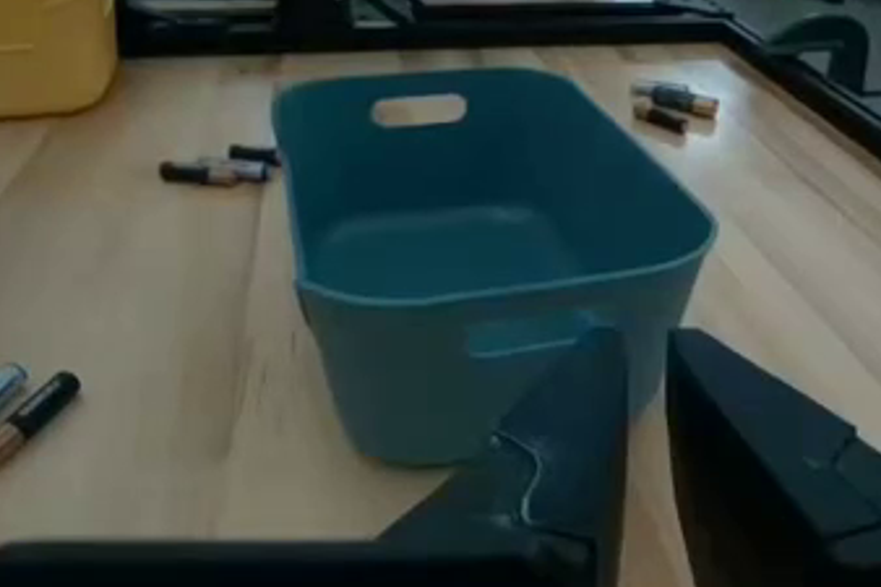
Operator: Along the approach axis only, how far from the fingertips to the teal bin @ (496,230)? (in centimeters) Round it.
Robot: 31 cm along the approach axis.
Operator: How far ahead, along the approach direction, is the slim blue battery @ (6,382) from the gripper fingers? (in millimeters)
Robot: 177 mm ahead.
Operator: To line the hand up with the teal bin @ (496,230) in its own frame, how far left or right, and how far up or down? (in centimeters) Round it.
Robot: The sideways and vertical offset from the gripper's axis to the teal bin @ (496,230) is 4 cm to the left and 10 cm down.
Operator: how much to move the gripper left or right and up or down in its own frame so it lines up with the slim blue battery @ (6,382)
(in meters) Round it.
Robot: It's 0.22 m to the left and 0.11 m down in the gripper's frame.
